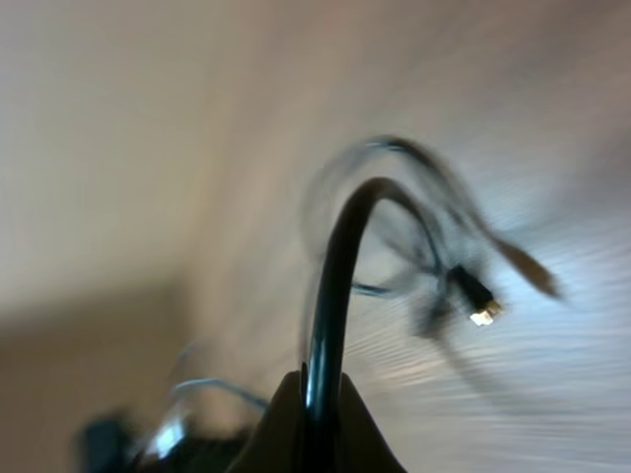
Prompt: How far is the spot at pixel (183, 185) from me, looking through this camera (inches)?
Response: It's roughly 27.6 inches from the lens.

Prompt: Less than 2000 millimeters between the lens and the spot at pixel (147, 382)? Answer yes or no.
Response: Yes.

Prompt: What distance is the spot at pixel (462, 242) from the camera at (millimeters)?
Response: Roughly 201 millimeters.

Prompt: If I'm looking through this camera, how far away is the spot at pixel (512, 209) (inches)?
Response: 6.9 inches.

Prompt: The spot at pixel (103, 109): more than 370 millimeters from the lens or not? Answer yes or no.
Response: Yes.

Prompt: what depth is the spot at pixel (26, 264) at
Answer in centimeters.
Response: That's 75.9 centimeters.

